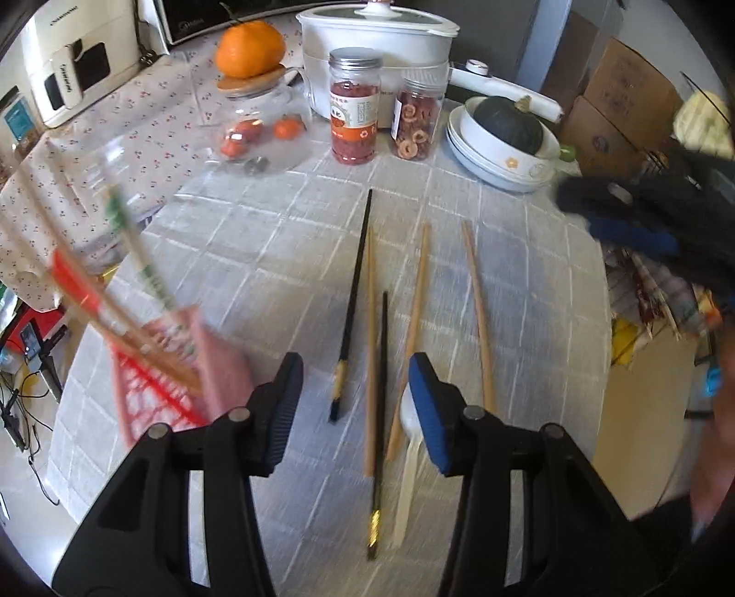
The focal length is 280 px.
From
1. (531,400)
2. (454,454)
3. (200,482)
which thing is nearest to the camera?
(454,454)

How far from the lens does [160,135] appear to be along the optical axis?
377 millimetres

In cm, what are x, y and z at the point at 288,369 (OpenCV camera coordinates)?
(-2.6, 3.1, 10.5)

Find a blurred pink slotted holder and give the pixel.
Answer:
[183, 367]

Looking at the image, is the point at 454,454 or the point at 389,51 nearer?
the point at 454,454

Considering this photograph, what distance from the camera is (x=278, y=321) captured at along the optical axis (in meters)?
0.248

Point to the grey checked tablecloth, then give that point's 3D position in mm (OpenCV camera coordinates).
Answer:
(275, 239), at (-83, -53, 285)

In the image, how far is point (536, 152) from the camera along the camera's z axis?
27.5 cm

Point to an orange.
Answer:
(250, 44)

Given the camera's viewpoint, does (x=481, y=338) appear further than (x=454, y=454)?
Yes

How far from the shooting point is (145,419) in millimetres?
131

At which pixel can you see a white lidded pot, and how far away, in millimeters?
[377,50], 246 millimeters

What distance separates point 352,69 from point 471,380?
0.323 meters

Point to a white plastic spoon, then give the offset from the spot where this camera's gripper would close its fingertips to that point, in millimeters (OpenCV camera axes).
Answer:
[408,459], offset (44, 104, 68)

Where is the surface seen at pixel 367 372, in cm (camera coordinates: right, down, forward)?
(1.0, 6.9, 23.1)

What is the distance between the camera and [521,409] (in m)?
0.216

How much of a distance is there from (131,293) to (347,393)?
264 mm

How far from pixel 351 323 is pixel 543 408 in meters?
0.212

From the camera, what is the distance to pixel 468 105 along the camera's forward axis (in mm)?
305

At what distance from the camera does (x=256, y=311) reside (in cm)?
25.0

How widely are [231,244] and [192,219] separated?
7.5cm

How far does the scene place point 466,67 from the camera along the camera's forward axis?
309mm
